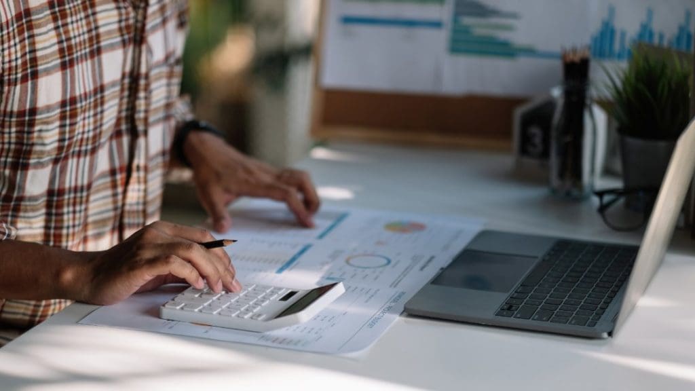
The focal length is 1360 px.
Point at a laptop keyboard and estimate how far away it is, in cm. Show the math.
Position in the image: (571, 284)
Opposite edges: (497, 315), (636, 255)
Apparent size = √((636 - 497)² + (315 - 255)²) = 151 px
Physical size ≈ 12.9 cm
Depth = focal length × physical size / apparent size = 1360 × 12.9 / 151 = 116.2 cm
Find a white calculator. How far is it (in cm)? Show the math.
Position in the image: (251, 306)
Opposite edges: (159, 311), (344, 290)
Apparent size = √((344 - 159)² + (311 - 290)²) = 186 px
Physical size ≈ 14.9 cm
Depth = focal length × physical size / apparent size = 1360 × 14.9 / 186 = 108.9 cm
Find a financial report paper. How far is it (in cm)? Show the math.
Position in the image: (313, 262)
Opposite edges: (83, 320), (478, 231)
Apparent size = √((478 - 83)² + (320 - 231)²) = 405 px
Physical size ≈ 36.2 cm
Depth = focal length × physical size / apparent size = 1360 × 36.2 / 405 = 121.6 cm
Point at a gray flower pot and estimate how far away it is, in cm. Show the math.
Position in the image: (643, 167)
Opposite edges: (636, 210), (649, 140)
Apparent size = √((649 - 636)² + (210 - 140)²) = 71 px
Physical size ≈ 7.3 cm
Depth = focal length × physical size / apparent size = 1360 × 7.3 / 71 = 139.8 cm
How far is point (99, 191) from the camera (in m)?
1.388
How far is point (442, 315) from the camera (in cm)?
109.7
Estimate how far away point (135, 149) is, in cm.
140.4
